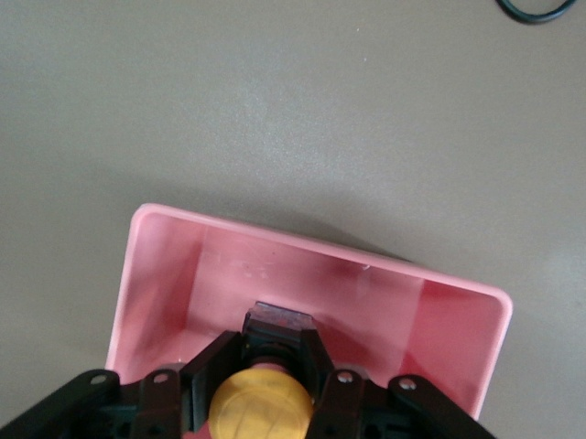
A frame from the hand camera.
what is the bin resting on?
the bin is resting on a plain grey surface.
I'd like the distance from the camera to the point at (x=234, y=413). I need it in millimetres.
About 122 millimetres.
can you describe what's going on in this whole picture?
a pink rectangular bin sits at an angle on a plain grey surface, with a black gripper reaching over it from the bottom edge. a round yellow thing shows between the gripper's arms. part of a dark curved cord or loop pokes in at the top right corner.
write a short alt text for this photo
a black gripper and a round yellow object over a pink bin on a grey surface.
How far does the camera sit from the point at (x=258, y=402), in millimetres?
About 123 millimetres.
